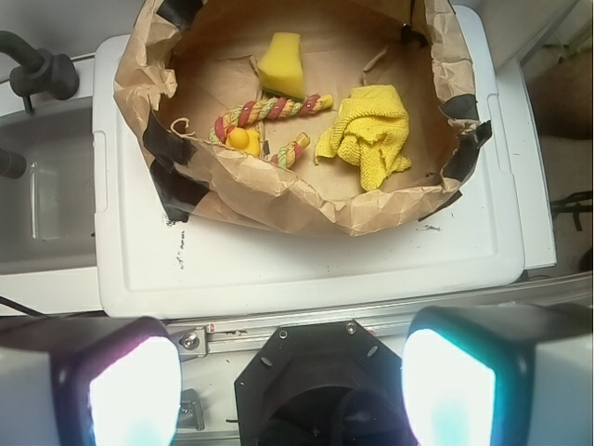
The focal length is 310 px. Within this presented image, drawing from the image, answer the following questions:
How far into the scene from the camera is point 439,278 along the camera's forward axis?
0.279m

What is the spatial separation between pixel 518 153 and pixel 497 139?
0.087 ft

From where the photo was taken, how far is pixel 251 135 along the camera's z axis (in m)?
0.280

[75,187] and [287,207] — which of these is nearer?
[287,207]

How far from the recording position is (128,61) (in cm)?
19.9

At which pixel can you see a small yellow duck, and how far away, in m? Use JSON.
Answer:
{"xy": [242, 139], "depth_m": 0.275}

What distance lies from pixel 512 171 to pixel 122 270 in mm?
391

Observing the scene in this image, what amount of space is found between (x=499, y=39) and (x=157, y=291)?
408 millimetres

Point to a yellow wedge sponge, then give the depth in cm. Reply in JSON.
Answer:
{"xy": [283, 65], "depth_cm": 26.9}

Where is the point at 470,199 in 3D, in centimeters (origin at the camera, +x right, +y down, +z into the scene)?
(18.0, -2.7, 28.5)

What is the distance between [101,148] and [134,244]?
0.103m

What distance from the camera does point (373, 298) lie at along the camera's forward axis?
0.911ft

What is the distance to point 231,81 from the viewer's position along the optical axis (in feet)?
0.994

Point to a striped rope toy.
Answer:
(270, 111)

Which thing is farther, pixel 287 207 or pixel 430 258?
pixel 430 258

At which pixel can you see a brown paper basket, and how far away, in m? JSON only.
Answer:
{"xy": [279, 199], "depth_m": 0.185}

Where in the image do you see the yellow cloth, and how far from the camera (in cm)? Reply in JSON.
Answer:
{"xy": [368, 133], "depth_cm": 25.6}

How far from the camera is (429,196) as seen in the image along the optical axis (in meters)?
0.185

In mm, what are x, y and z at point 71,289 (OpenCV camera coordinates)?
(-213, 63, 298)

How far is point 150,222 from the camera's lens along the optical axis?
11.29 inches

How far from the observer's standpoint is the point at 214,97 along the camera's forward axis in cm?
30.2
